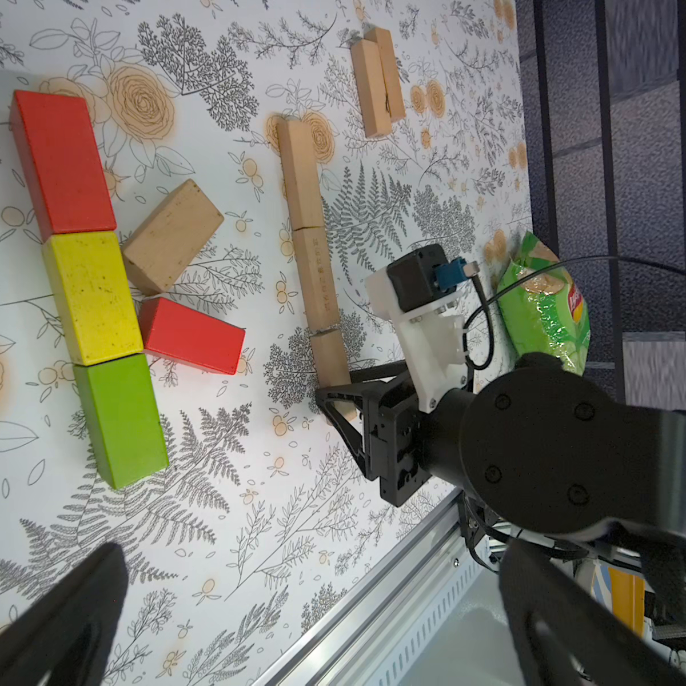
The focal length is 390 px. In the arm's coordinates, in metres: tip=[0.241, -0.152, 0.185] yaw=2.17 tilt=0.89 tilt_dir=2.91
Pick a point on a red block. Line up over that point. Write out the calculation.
Red block: pixel (52, 124)
Going straight down, the gripper lands at: (126, 463)
Gap right in the picture ≈ -0.039 m
Gap up in the picture ≈ 0.150 m
Picture right, in the arm's axes = (cos(yaw), sin(yaw)) = (cos(2.17), sin(2.17)) = (-0.564, 0.826)
Picture up, in the arm's axes = (-sin(yaw), cos(yaw)) = (-0.826, -0.564)
Move = gap right × picture right + gap up × picture up = -0.039 × (-0.564, 0.826) + 0.150 × (-0.826, -0.564) = (-0.102, -0.117) m
Target = tip + move = (0.241, -0.152) + (-0.102, -0.117) = (0.139, -0.269) m
Distance to move = √((-0.102)² + (-0.117)²) = 0.155 m
Lined up to begin with (within 0.02 m)? 0.155 ≥ 0.02, so no
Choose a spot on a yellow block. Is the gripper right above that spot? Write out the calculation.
Yellow block: pixel (82, 258)
Going straight down, the gripper lands at: (126, 463)
Gap right in the picture ≈ -0.024 m
Gap up in the picture ≈ 0.095 m
Picture right, in the arm's axes = (cos(yaw), sin(yaw)) = (cos(2.17), sin(2.17)) = (-0.564, 0.826)
Picture up, in the arm's axes = (-sin(yaw), cos(yaw)) = (-0.826, -0.564)
Move = gap right × picture right + gap up × picture up = -0.024 × (-0.564, 0.826) + 0.095 × (-0.826, -0.564) = (-0.065, -0.073) m
Target = tip + move = (0.241, -0.152) + (-0.065, -0.073) = (0.176, -0.225) m
Distance to move = √((-0.065)² + (-0.073)²) = 0.098 m
Lined up (within 0.02 m)? 0.098 ≥ 0.02, so no
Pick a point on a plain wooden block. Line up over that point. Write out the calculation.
Plain wooden block: pixel (178, 230)
Going straight down, the gripper lands at: (126, 463)
Gap right in the picture ≈ 0.022 m
Gap up in the picture ≈ 0.118 m
Picture right, in the arm's axes = (cos(yaw), sin(yaw)) = (cos(2.17), sin(2.17)) = (-0.564, 0.826)
Picture up, in the arm's axes = (-sin(yaw), cos(yaw)) = (-0.826, -0.564)
Move = gap right × picture right + gap up × picture up = 0.022 × (-0.564, 0.826) + 0.118 × (-0.826, -0.564) = (-0.110, -0.048) m
Target = tip + move = (0.241, -0.152) + (-0.110, -0.048) = (0.131, -0.200) m
Distance to move = √((-0.110)² + (-0.048)²) = 0.120 m
Lined up to begin with (within 0.02 m)? 0.120 ≥ 0.02, so no
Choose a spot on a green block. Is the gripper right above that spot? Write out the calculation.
Green block: pixel (113, 384)
Going straight down, the gripper lands at: (126, 463)
Gap right in the picture ≈ -0.008 m
Gap up in the picture ≈ 0.038 m
Picture right, in the arm's axes = (cos(yaw), sin(yaw)) = (cos(2.17), sin(2.17)) = (-0.564, 0.826)
Picture up, in the arm's axes = (-sin(yaw), cos(yaw)) = (-0.826, -0.564)
Move = gap right × picture right + gap up × picture up = -0.008 × (-0.564, 0.826) + 0.038 × (-0.826, -0.564) = (-0.027, -0.028) m
Target = tip + move = (0.241, -0.152) + (-0.027, -0.028) = (0.214, -0.180) m
Distance to move = √((-0.027)² + (-0.028)²) = 0.039 m
Lined up (within 0.02 m)? 0.039 ≥ 0.02, so no
